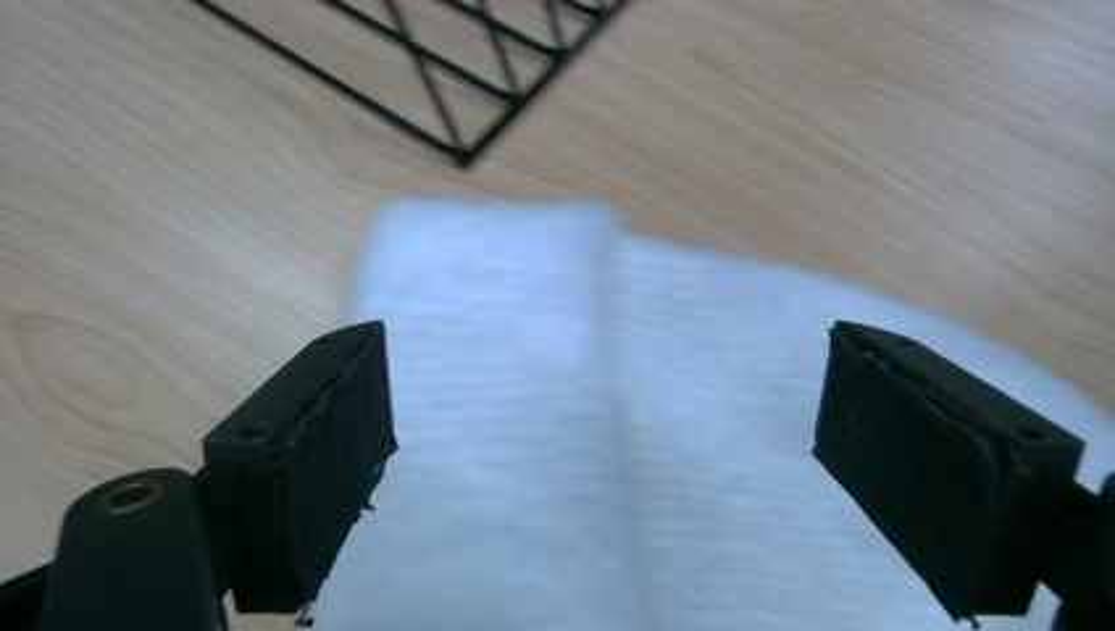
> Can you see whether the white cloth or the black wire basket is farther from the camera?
The black wire basket.
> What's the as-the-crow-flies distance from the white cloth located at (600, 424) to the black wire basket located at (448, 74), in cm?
14.6 cm.
